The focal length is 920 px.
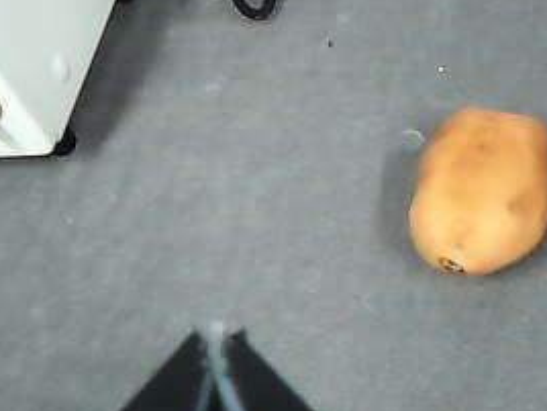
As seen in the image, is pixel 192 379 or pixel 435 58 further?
pixel 435 58

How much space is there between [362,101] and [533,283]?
6.29 inches

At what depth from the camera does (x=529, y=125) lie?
44.8cm

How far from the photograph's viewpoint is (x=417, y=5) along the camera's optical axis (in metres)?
0.590

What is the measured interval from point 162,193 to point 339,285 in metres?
0.135

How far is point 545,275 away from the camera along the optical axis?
45.6cm

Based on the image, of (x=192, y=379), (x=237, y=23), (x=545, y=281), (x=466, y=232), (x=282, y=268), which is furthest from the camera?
(x=237, y=23)

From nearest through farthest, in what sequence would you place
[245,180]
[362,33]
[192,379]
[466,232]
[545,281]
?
[192,379] < [466,232] < [545,281] < [245,180] < [362,33]

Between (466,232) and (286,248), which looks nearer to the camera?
(466,232)

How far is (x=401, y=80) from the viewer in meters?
0.556

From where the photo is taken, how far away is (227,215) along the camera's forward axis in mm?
533

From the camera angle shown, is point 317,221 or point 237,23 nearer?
point 317,221

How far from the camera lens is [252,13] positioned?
609 millimetres

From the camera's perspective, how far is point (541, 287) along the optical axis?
1.487 feet

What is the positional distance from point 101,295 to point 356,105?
7.43 inches

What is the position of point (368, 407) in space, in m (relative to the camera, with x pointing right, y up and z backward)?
(0.045, -0.096, -0.442)

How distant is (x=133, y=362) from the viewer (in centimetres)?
49.4

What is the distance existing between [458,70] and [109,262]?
0.235 metres

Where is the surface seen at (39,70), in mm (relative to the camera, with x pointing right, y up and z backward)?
(-141, 82, -547)

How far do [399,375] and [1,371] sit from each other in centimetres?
22.4

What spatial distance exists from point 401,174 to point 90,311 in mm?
192

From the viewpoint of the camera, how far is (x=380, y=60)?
1.875 feet

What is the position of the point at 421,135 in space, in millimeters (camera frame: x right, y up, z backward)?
(84, 40, -528)
